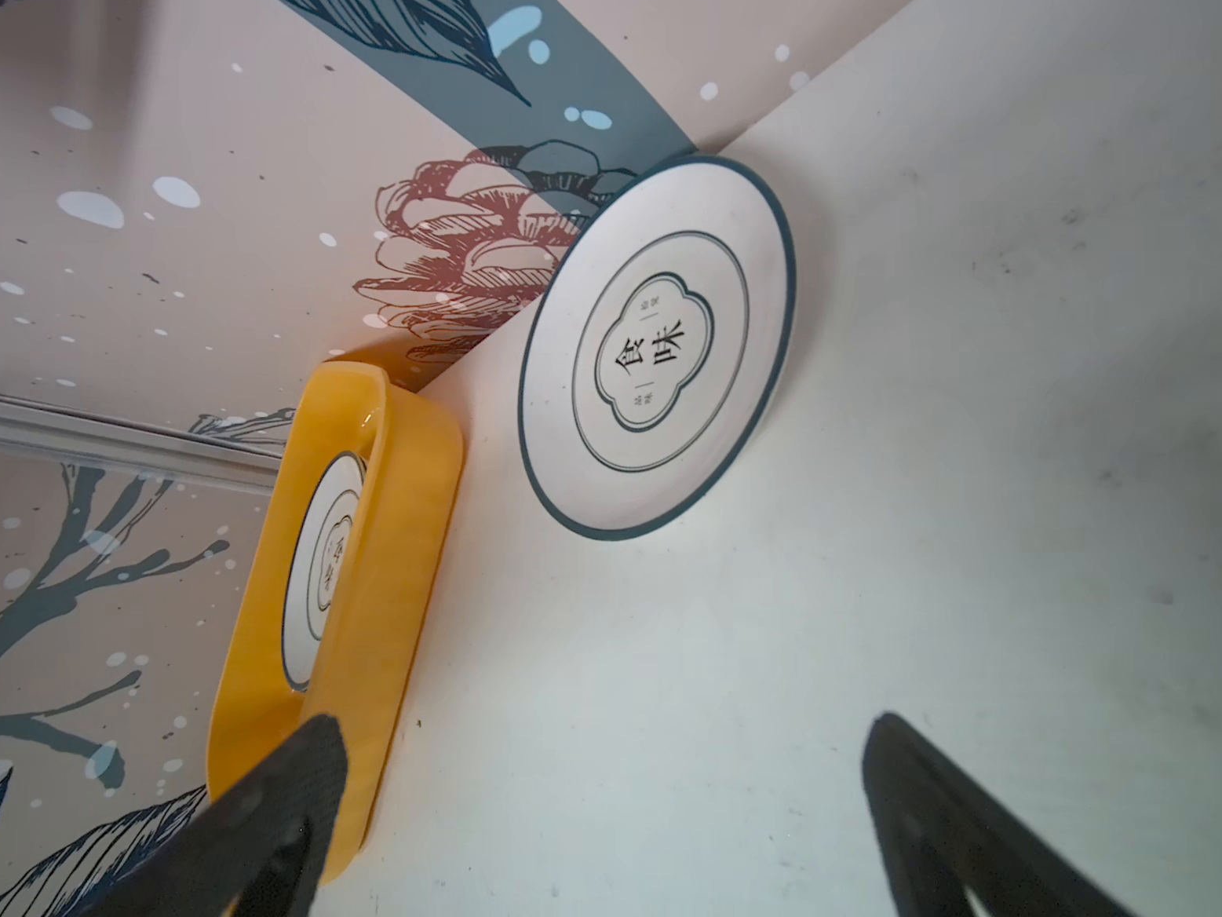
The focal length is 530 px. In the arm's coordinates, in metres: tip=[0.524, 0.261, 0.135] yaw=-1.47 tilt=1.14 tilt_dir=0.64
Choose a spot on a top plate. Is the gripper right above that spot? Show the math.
Top plate: pixel (662, 319)
Where the gripper would land: (870, 717)
Error right in the picture ≈ -0.064 m
Error up in the picture ≈ 0.171 m
Picture right, in the arm's axes = (cos(yaw), sin(yaw)) = (cos(-1.47), sin(-1.47)) = (0.101, -0.995)
Picture up, in the arm's axes = (-sin(yaw), cos(yaw)) = (0.995, 0.101)
Move = error right · picture right + error up · picture up = -0.064 · (0.101, -0.995) + 0.171 · (0.995, 0.101) = (0.164, 0.081) m
New position = tip + move = (0.524, 0.261) + (0.164, 0.081) = (0.688, 0.342) m
Length of the move = √(0.164² + 0.081²) = 0.183 m
Lined up (within 0.02 m)? 0.183 ≥ 0.02, so no
